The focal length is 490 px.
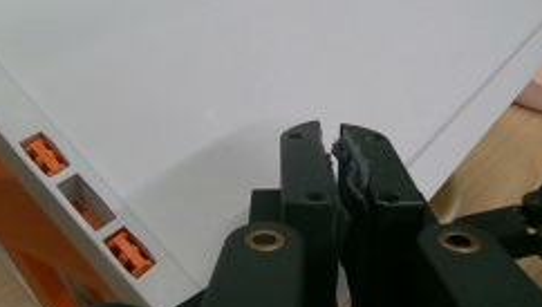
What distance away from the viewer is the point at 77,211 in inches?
3.87

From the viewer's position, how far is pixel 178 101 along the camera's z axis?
11.6cm

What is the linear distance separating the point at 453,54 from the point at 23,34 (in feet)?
0.41

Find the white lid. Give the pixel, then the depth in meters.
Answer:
(236,36), 0.133 meters

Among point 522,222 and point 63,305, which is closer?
point 63,305

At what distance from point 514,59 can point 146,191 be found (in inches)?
5.08

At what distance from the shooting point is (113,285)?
9.4 cm

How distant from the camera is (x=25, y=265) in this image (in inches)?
6.96

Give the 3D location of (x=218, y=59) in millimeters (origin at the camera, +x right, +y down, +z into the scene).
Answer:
(-14, -24, 127)

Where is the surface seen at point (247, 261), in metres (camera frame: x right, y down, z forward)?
(-0.003, 0.015, 0.067)

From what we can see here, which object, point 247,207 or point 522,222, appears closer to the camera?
point 247,207

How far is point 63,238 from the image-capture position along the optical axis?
0.351ft

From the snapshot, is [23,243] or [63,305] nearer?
[23,243]

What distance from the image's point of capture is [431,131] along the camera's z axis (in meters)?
0.13

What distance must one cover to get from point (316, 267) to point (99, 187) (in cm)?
4.6

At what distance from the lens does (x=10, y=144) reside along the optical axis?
9.6 cm

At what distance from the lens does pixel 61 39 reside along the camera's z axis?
0.12m

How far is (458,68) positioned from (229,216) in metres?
0.09
